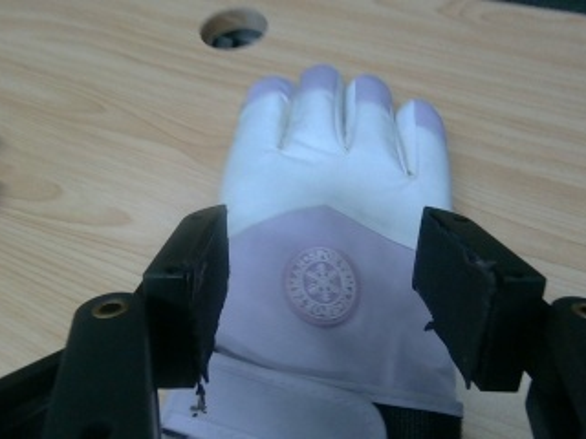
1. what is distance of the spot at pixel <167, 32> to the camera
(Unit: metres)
0.295 metres
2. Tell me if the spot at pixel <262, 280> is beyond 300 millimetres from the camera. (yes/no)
No
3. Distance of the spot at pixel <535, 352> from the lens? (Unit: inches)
2.8 inches
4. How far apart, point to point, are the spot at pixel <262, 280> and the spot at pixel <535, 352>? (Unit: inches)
3.7 inches
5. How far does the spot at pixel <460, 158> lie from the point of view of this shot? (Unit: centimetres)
21.7 centimetres
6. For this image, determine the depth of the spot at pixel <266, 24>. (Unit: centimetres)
29.2 centimetres
